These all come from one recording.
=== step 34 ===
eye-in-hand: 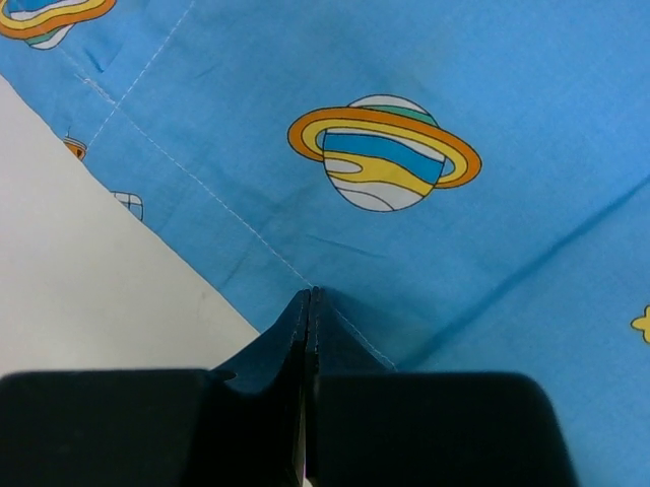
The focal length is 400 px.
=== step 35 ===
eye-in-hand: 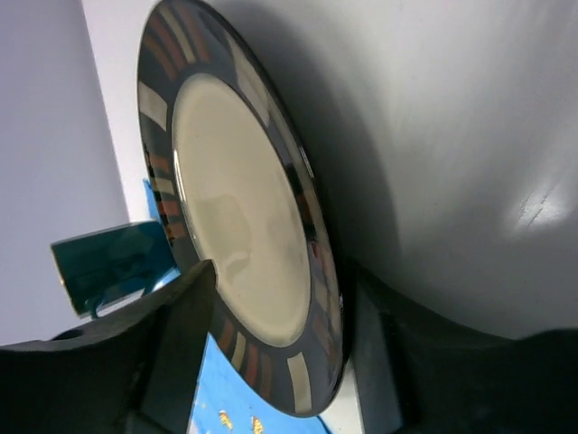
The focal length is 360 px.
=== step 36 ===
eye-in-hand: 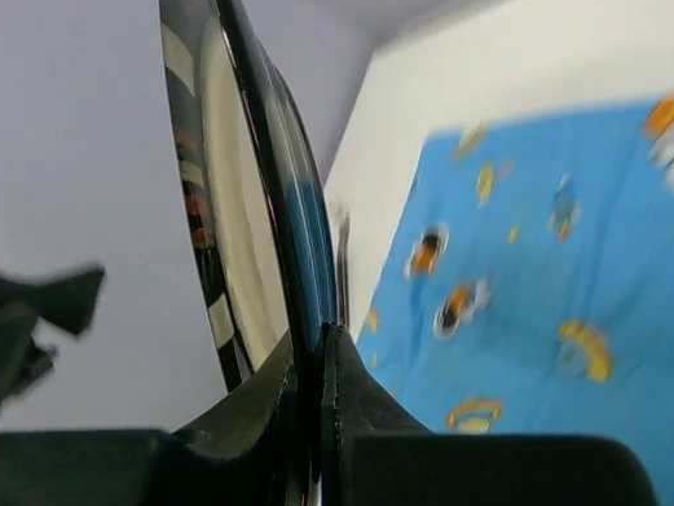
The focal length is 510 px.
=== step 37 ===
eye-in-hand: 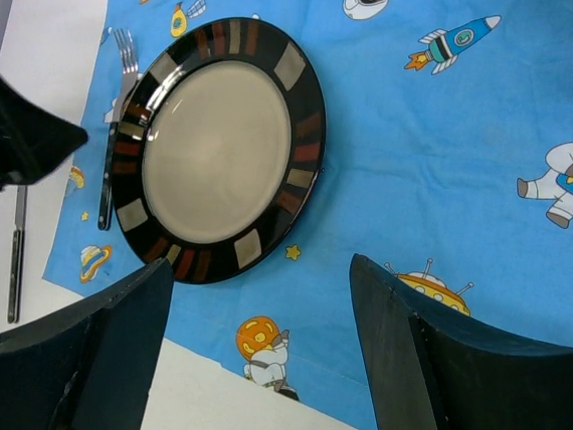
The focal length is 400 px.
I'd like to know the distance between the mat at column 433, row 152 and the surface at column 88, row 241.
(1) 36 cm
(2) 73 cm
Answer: 1
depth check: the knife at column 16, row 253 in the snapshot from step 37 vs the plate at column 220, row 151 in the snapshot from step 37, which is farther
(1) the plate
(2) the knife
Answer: 2
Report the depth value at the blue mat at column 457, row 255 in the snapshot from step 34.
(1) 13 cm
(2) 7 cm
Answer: 1
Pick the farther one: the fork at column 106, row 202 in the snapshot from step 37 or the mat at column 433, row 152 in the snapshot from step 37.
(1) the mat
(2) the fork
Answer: 2
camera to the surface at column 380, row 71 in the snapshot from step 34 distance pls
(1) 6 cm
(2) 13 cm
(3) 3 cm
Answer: 2
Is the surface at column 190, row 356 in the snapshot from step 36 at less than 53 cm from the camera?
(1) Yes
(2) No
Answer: 2
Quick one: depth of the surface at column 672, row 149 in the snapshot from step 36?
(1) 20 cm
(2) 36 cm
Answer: 2
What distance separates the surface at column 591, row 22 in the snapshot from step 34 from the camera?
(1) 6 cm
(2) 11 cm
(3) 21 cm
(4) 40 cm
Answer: 2
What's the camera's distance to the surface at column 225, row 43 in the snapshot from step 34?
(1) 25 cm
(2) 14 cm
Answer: 2
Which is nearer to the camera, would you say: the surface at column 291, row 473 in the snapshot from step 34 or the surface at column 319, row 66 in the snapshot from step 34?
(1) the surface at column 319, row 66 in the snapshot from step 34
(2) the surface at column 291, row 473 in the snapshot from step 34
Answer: 2
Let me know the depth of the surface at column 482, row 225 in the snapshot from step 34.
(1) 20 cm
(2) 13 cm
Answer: 2
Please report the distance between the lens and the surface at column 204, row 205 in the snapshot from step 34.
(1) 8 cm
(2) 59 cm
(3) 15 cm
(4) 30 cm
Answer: 3
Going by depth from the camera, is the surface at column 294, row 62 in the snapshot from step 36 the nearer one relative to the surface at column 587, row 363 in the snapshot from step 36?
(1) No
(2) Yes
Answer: 1
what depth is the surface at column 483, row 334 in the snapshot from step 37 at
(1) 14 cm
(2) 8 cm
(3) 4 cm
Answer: 2
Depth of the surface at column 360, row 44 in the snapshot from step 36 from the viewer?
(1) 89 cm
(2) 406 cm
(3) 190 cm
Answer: 1
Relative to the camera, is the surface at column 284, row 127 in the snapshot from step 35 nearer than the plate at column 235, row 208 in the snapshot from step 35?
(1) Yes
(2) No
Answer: 1
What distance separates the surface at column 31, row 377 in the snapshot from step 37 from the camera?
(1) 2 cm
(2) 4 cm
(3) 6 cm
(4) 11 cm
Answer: 3
